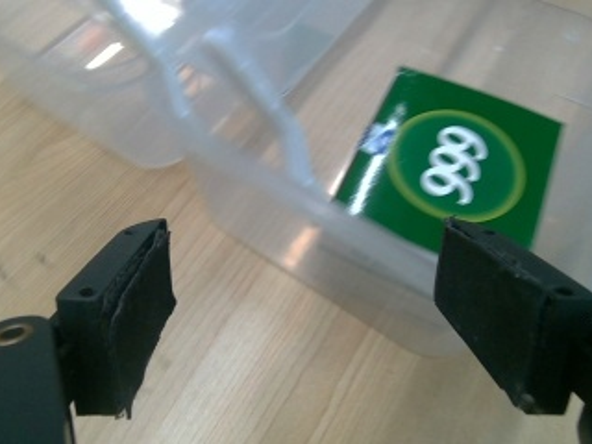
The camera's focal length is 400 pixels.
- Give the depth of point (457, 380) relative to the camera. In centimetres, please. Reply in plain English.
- From where the picture was taken, point (457, 380) is about 21.2 cm away.
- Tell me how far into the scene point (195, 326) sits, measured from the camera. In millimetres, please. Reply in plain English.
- The depth of point (195, 326) is 218 mm.
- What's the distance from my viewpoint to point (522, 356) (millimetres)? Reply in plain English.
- Seen from the camera, point (522, 356) lies at a depth of 78 mm.
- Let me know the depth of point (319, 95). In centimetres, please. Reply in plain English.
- In this image, the depth of point (319, 95) is roughly 29.6 cm.
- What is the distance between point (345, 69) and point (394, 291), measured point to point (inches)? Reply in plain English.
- Straight-line distance, point (345, 69) to point (394, 291): 6.9 in.
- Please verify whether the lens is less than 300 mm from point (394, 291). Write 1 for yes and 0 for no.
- 1
